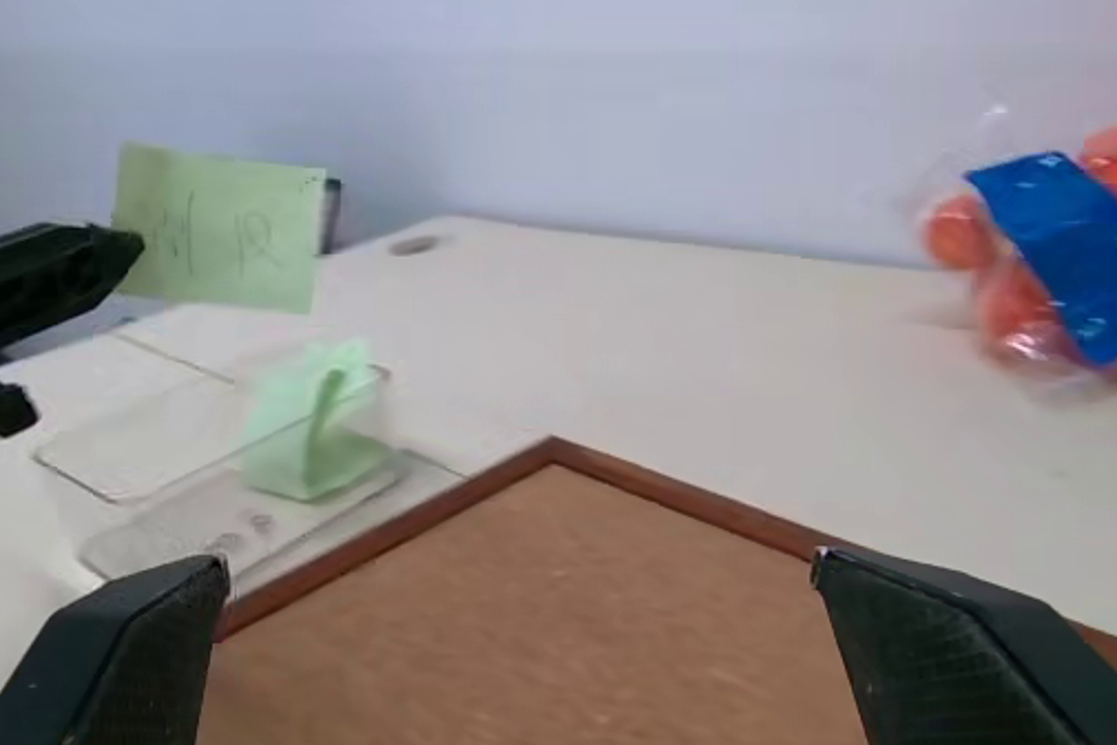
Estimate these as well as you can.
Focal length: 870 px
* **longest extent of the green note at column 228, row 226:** 7.1 centimetres
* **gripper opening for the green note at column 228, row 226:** 4.9 centimetres
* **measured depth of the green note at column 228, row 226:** 29.9 centimetres
